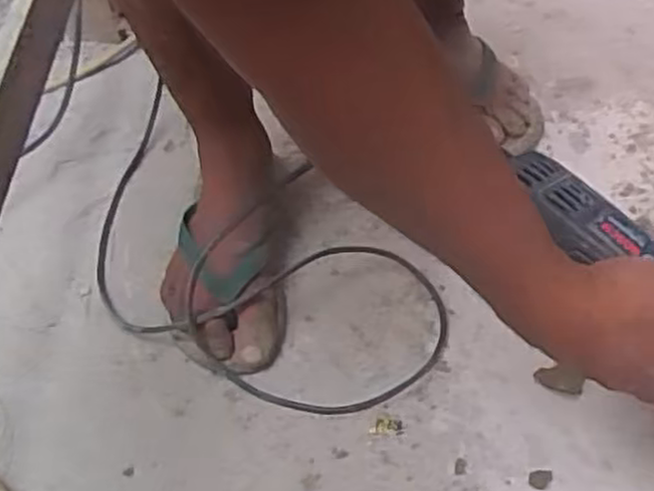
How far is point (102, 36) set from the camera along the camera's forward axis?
91.9cm

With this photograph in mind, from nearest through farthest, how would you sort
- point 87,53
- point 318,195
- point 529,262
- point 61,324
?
point 529,262 < point 61,324 < point 318,195 < point 87,53

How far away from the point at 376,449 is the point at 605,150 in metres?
0.411

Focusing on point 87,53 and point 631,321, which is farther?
point 87,53

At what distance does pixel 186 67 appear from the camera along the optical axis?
620 millimetres

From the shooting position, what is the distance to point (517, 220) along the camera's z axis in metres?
0.387

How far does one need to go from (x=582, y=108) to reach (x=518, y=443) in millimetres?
406

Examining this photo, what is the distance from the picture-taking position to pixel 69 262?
0.758m

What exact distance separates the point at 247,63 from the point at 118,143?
54.1cm

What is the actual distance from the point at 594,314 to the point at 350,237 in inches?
15.65

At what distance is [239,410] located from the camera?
652mm

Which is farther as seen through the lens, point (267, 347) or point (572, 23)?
point (572, 23)

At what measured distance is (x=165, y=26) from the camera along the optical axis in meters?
0.588

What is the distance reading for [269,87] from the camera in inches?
14.28

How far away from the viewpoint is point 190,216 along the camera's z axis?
0.729 metres

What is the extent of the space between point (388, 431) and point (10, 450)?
0.322 metres

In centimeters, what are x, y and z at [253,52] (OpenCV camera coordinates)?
(-3.4, -9.0, 35.6)

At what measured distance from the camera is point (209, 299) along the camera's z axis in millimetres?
669

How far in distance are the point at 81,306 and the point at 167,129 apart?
9.18 inches

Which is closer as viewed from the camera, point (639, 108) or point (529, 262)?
point (529, 262)

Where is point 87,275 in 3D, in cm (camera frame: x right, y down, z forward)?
(-23.5, 3.0, 74.6)

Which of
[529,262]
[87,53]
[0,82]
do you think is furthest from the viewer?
[87,53]

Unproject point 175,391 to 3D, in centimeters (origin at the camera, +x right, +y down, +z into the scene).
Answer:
(-13.4, 13.0, 66.6)
